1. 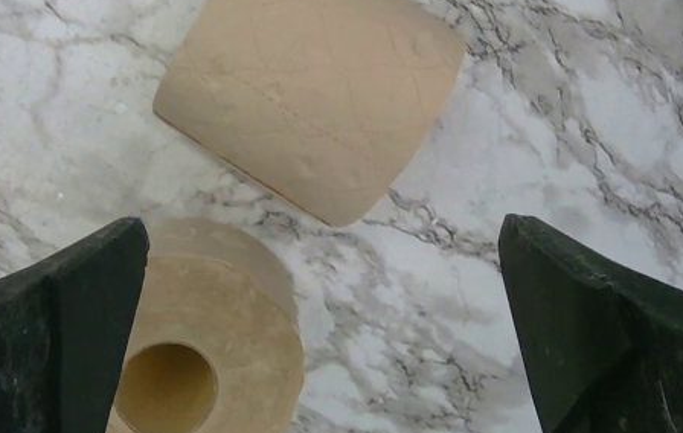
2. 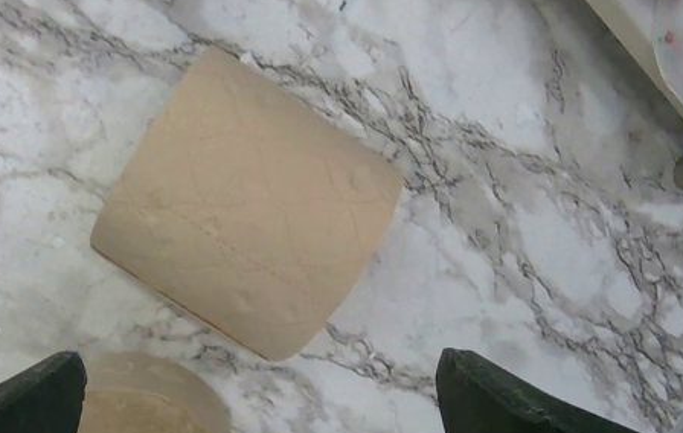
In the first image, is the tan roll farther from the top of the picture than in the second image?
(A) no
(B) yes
(A) no
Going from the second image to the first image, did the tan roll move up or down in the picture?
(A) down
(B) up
(B) up
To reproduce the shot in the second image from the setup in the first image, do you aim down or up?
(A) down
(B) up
(B) up
